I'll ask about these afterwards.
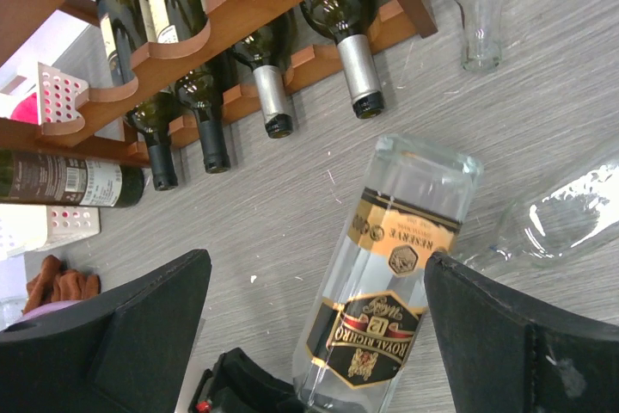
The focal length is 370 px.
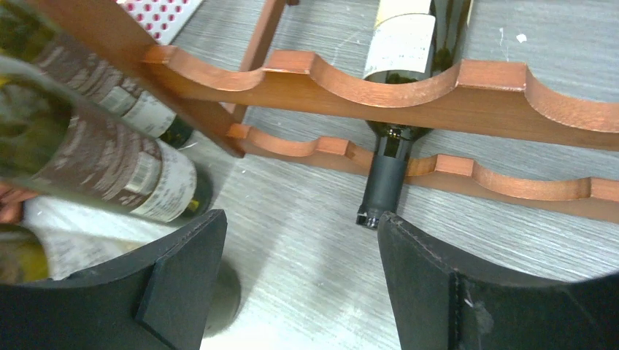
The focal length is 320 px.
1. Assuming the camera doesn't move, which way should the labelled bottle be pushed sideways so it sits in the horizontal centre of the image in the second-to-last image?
right
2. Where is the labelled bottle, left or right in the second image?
left
